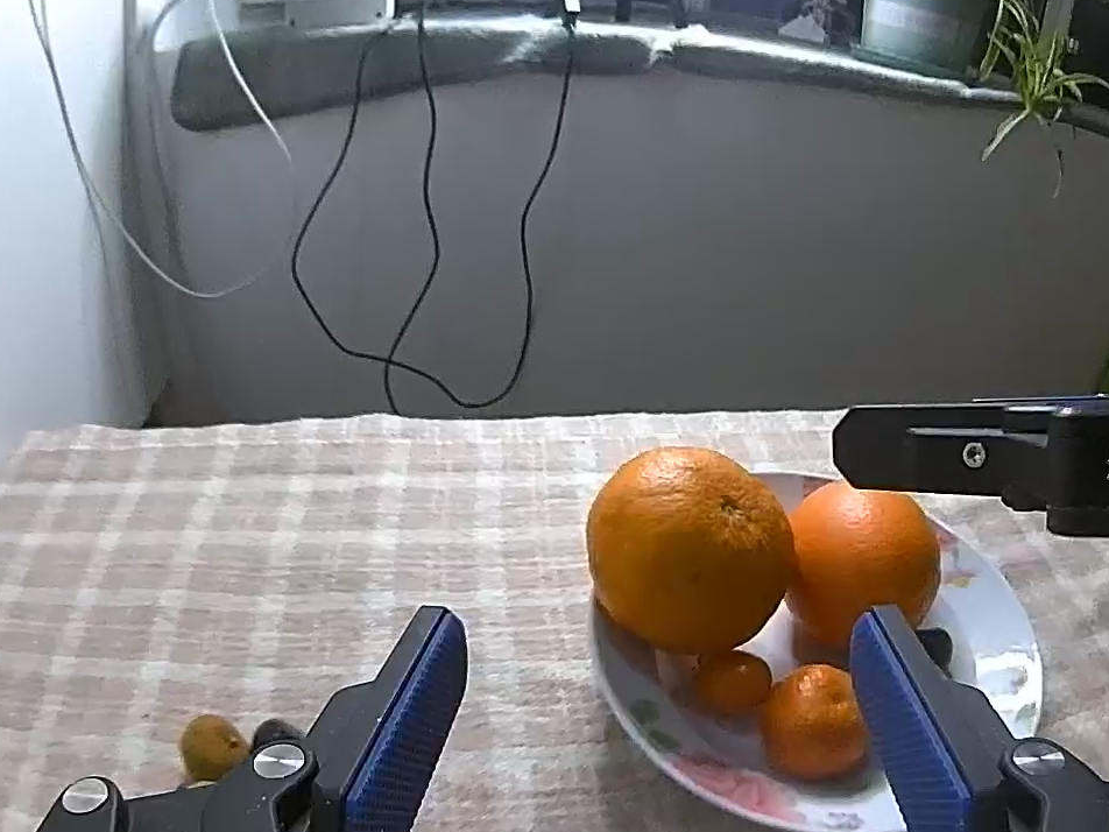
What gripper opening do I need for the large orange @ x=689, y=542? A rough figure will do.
~3 inches

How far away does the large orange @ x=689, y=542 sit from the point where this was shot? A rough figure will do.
~9 inches

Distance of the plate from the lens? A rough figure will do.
~8 inches

